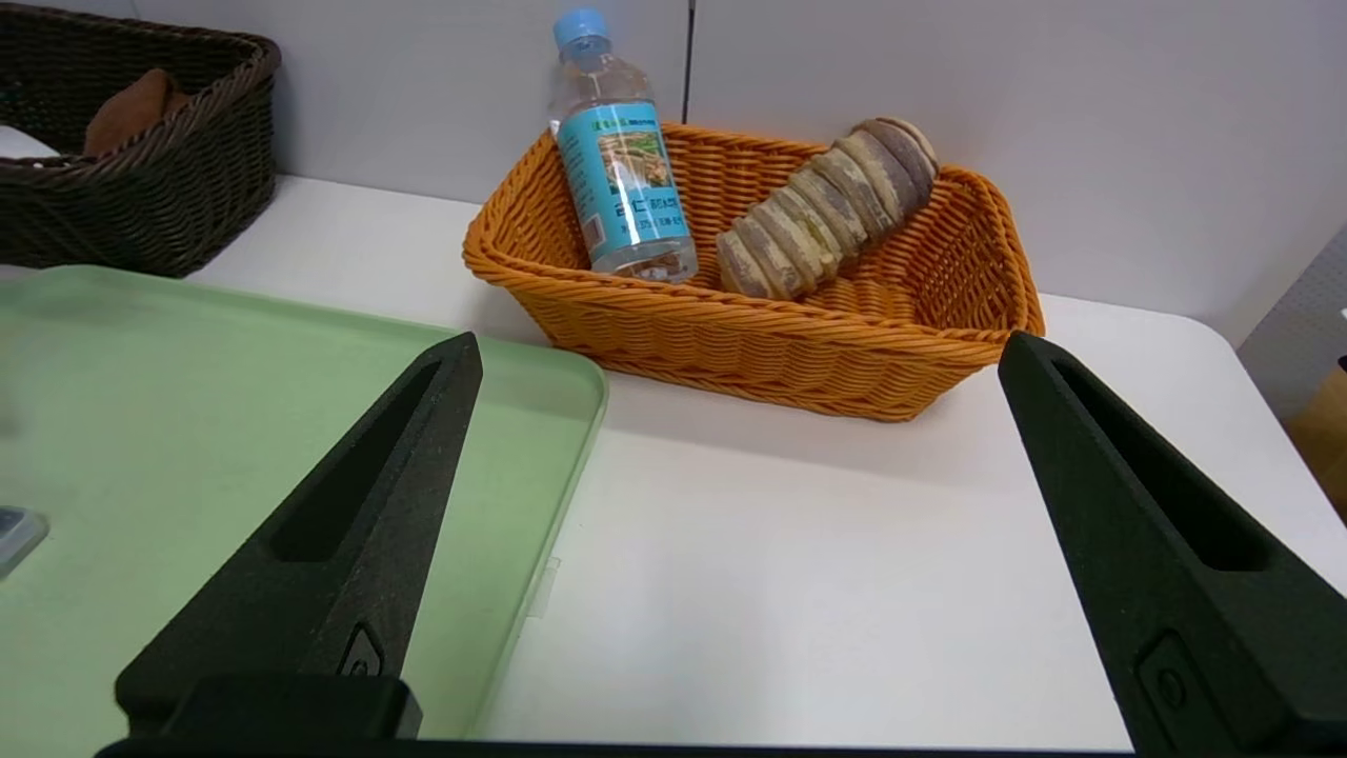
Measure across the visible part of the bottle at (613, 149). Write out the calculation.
True size ≈ 6.0 cm
Endpoints: (564, 164), (661, 136)
Size in the image = √((661 - 564)² + (164 - 136)²) = 101 px
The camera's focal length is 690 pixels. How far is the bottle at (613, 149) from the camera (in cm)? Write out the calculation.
Distance from the camera = focal length × true size / size in the image = 690 × 6.0 / 101 = 41.0 cm
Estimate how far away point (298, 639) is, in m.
0.065
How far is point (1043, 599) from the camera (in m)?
0.323
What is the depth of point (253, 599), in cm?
6.9
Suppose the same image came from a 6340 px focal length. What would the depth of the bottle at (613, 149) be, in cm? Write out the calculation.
Distance from the camera = focal length × true size / size in the image = 6340 × 6.0 / 101 = 376.6 cm
